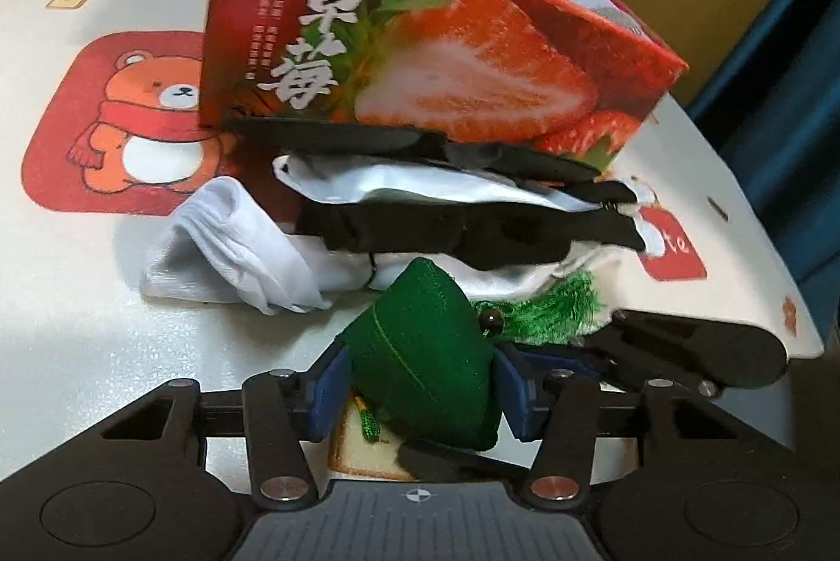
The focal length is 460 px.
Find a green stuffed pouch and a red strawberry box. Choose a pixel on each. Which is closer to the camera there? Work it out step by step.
Green stuffed pouch: pixel (419, 349), depth: about 15.0 cm
Red strawberry box: pixel (419, 10), depth: about 21.2 cm
Depths: 15.0 < 21.2
Closer to the camera: green stuffed pouch
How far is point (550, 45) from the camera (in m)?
0.243
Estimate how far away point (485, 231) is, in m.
0.223
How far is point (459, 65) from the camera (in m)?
0.246
